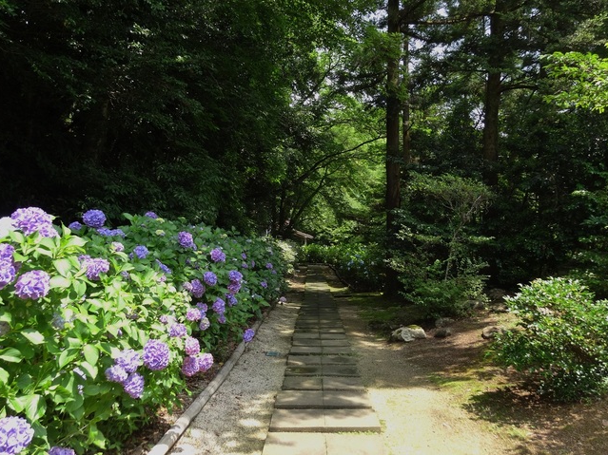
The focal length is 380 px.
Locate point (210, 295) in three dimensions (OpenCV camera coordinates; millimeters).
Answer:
(-1009, 741, 4160)

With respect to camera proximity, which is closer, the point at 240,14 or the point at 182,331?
the point at 182,331

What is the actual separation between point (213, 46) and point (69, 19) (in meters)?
4.11

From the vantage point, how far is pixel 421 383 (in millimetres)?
4500

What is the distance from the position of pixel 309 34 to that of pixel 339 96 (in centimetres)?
273

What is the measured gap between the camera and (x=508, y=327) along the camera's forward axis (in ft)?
18.1

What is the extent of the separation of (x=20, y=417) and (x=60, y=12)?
5.04 m

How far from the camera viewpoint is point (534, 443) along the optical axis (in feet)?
9.68

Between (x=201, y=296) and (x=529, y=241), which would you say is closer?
(x=201, y=296)

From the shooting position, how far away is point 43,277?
1659 millimetres

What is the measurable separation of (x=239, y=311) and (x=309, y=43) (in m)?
8.41

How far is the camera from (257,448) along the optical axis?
2928 mm

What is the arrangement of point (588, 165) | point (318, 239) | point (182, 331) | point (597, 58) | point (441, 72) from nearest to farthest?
point (182, 331) → point (597, 58) → point (588, 165) → point (441, 72) → point (318, 239)

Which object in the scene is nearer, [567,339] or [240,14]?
[567,339]

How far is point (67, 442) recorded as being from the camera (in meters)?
1.96

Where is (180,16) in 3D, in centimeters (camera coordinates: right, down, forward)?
(-221, -378, 688)

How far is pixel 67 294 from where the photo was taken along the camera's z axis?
1.91 m

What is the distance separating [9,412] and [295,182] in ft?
52.9

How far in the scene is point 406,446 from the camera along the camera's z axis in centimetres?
297

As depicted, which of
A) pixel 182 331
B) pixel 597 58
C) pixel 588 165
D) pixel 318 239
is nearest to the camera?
pixel 182 331

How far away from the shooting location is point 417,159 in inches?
447

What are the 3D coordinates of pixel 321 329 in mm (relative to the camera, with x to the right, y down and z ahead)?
(323, 1924, 7270)

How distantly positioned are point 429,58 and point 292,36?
386cm
